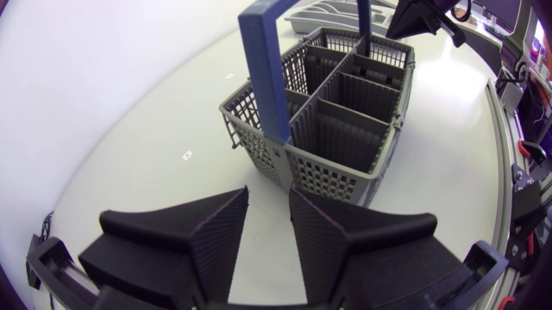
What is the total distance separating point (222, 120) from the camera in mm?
354

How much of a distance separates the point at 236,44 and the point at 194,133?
38.7 centimetres

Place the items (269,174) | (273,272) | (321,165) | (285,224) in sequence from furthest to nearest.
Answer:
1. (269,174)
2. (285,224)
3. (273,272)
4. (321,165)

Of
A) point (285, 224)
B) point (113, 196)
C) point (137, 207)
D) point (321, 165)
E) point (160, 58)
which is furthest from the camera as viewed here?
point (160, 58)

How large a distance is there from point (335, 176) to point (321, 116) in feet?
0.254

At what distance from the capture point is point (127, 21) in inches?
15.17

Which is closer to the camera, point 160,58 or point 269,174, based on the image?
point 269,174

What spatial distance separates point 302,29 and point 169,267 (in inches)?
24.49

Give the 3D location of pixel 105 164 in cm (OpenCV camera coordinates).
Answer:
(-41.7, 6.0, 37.3)

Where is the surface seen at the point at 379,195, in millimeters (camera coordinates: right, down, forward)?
(135, 67, 204)

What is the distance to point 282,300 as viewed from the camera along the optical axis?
6.14 inches

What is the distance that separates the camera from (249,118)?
0.211m

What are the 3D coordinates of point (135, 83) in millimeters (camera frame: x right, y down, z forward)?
(-421, -184, 501)

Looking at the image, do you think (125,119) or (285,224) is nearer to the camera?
(285,224)

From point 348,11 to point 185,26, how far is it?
0.605 m

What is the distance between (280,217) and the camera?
0.220 metres

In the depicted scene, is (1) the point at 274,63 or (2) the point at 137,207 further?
(2) the point at 137,207

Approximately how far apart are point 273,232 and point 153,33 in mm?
639

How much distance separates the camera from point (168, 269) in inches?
1.41

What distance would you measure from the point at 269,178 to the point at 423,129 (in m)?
0.256

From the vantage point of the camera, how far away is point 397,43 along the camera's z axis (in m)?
0.200

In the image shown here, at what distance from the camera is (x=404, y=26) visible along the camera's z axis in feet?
0.615

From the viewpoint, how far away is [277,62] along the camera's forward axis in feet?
0.356
